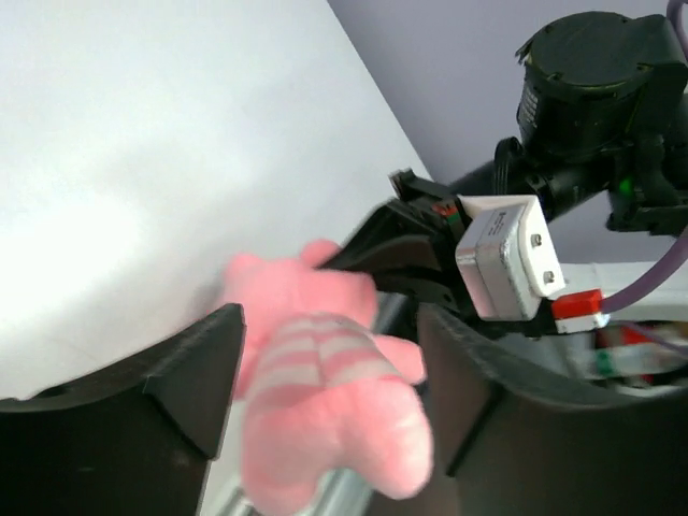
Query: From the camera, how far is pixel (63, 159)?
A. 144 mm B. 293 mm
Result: B. 293 mm
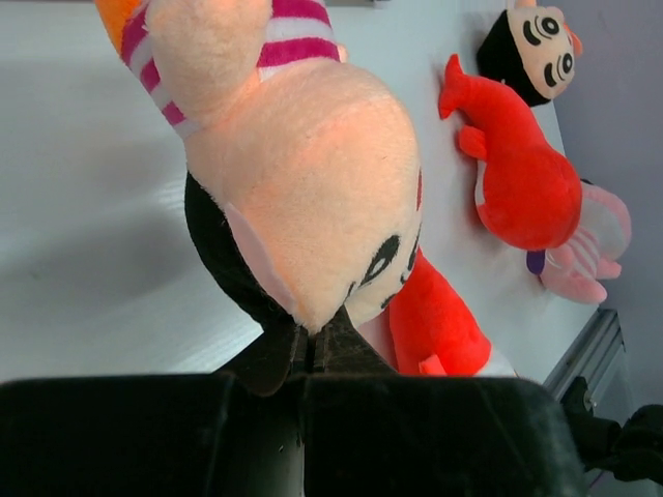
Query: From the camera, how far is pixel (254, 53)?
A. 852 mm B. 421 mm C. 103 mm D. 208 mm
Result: C. 103 mm
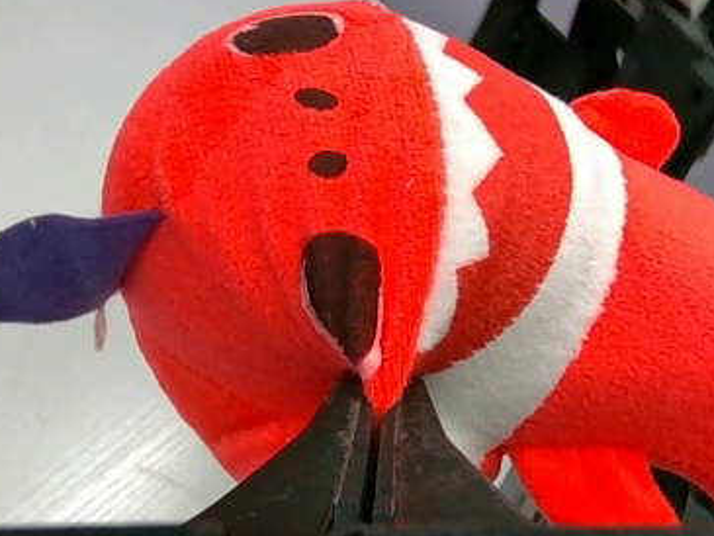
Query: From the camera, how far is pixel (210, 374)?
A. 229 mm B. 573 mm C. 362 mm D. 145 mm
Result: D. 145 mm
